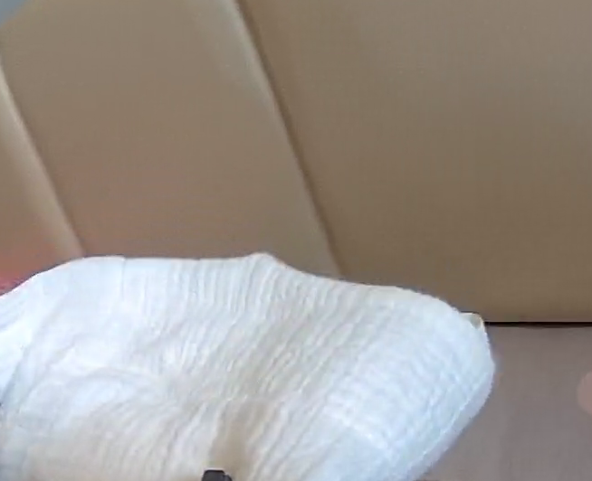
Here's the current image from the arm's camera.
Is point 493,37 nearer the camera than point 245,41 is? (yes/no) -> Yes.
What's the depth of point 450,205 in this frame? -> 64.1 centimeters.
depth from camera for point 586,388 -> 51.2 centimeters.
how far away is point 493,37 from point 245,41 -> 26.1 centimeters.
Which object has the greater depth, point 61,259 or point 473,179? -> Point 61,259.
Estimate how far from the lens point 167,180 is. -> 84.2 centimeters.
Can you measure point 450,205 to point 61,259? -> 67.5 centimeters.
